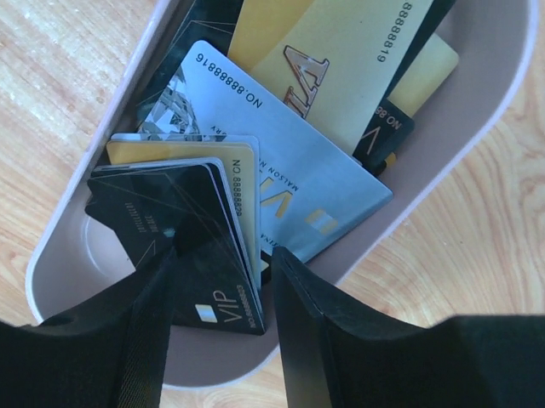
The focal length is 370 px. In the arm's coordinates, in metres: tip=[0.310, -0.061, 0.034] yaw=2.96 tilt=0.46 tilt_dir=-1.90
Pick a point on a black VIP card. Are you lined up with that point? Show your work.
Black VIP card: at (163, 207)
Spot straight below the gripper: (227, 253)
Offset right in the image ≈ -0.023 m
Offset up in the image ≈ 0.022 m
Image right, in the arm's axes = (cos(yaw), sin(yaw)) = (cos(2.96), sin(2.96)) = (-0.984, 0.181)
Image up, in the arm's axes = (-sin(yaw), cos(yaw)) = (-0.181, -0.984)
Move = offset right × image right + offset up × image up = -0.023 × (-0.984, 0.181) + 0.022 × (-0.181, -0.984) = (0.019, -0.026) m
Goal = tip + move = (0.310, -0.061) + (0.019, -0.026) = (0.329, -0.087) m
Distance to move = √(0.019² + (-0.026)²) = 0.032 m
Lined up (within 0.02 m)? 0.032 ≥ 0.02, so no
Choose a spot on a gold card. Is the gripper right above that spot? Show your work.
Gold card: at (321, 48)
Spot straight below the gripper: (227, 253)
Offset right in the image ≈ 0.030 m
Offset up in the image ≈ 0.077 m
Image right, in the arm's axes = (cos(yaw), sin(yaw)) = (cos(2.96), sin(2.96)) = (-0.984, 0.181)
Image up, in the arm's axes = (-sin(yaw), cos(yaw)) = (-0.181, -0.984)
Move = offset right × image right + offset up × image up = 0.030 × (-0.984, 0.181) + 0.077 × (-0.181, -0.984) = (-0.043, -0.070) m
Goal = tip + move = (0.310, -0.061) + (-0.043, -0.070) = (0.267, -0.131) m
Distance to move = √((-0.043)² + (-0.070)²) = 0.082 m
Lined up (within 0.02 m)? 0.082 ≥ 0.02, so no
